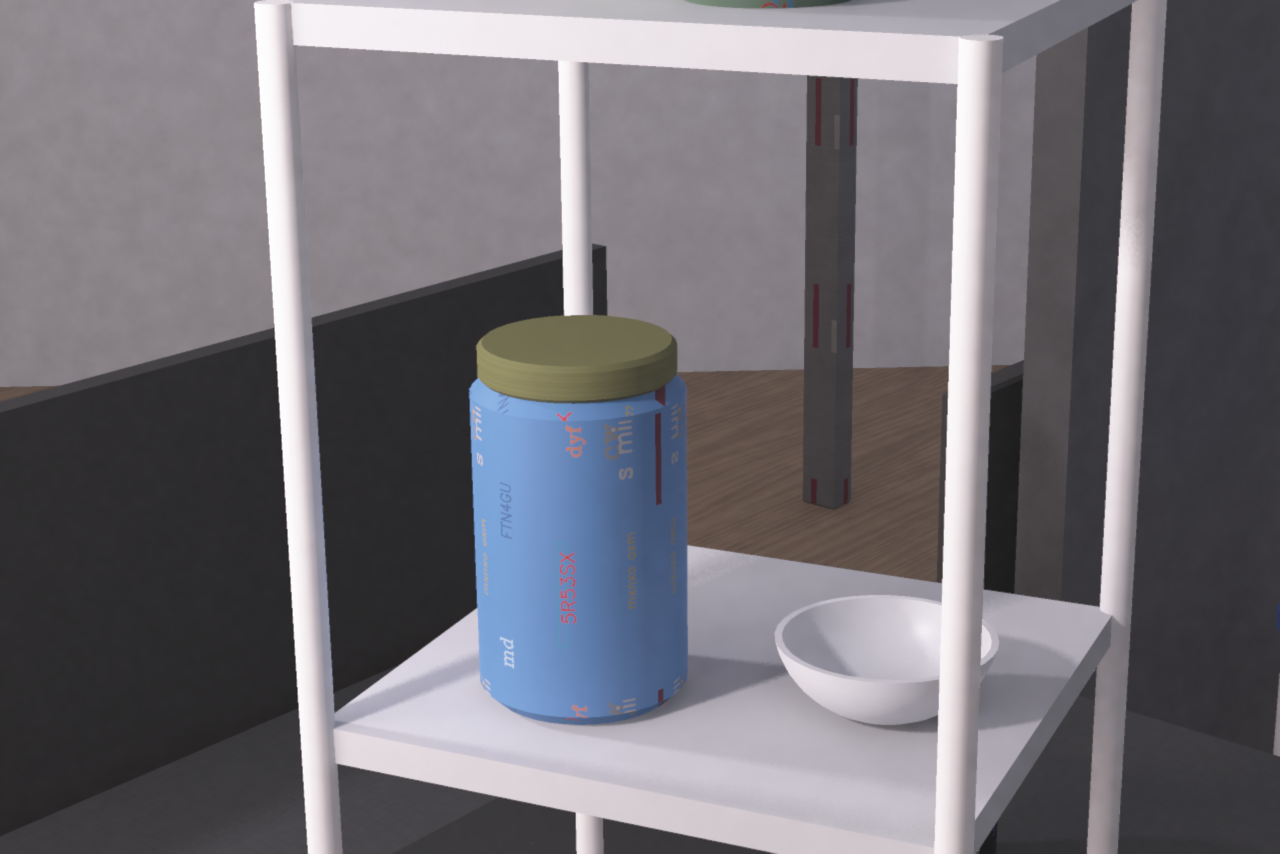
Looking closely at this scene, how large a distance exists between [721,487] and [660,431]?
10.023 ft

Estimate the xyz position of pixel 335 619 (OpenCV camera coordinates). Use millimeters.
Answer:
(-230, 145, 1723)

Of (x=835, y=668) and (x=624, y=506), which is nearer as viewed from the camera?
(x=624, y=506)

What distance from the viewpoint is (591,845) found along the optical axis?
1173 millimetres

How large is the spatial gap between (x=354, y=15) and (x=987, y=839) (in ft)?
2.442

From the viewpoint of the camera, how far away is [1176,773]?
5.050 feet

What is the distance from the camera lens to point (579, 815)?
117.0 cm

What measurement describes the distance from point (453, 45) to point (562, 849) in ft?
2.486

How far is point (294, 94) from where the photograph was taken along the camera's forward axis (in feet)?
2.741

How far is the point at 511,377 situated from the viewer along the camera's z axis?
0.876 m

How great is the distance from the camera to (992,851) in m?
1.376

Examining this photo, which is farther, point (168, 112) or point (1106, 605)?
point (168, 112)

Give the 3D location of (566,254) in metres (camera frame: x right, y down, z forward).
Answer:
(-0.035, -0.082, 1.080)

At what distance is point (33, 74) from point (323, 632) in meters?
3.710

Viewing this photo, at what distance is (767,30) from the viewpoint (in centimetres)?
75.2

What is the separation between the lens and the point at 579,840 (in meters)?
1.175

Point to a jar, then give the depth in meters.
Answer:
(580, 517), 0.881 meters

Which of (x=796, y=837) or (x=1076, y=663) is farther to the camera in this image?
(x=1076, y=663)
